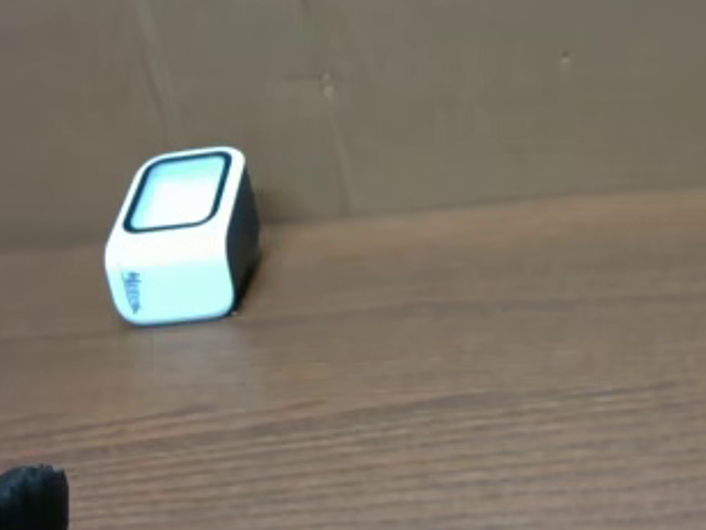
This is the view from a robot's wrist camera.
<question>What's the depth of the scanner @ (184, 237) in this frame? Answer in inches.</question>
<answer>About 20.6 inches</answer>
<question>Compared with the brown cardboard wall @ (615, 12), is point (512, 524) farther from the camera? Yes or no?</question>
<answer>No</answer>
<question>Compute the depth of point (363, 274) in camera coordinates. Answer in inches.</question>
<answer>About 22.0 inches</answer>
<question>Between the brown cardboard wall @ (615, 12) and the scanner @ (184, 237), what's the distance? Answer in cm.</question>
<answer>About 35.4 centimeters</answer>
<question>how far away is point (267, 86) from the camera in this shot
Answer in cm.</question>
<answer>About 62.1 centimeters</answer>
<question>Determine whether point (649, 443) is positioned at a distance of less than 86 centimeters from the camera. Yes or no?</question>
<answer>Yes</answer>
